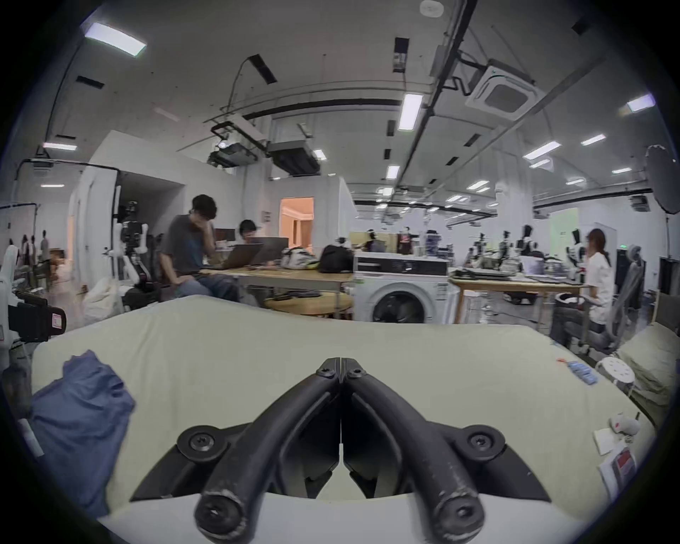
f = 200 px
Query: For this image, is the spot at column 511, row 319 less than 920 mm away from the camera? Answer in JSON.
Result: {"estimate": false}
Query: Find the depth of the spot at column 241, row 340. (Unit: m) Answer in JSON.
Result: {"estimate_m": 0.640}
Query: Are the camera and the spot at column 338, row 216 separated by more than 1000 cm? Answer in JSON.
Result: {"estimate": false}
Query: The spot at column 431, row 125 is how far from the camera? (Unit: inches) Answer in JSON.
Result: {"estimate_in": 200.4}
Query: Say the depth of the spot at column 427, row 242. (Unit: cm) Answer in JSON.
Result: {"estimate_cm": 119.2}
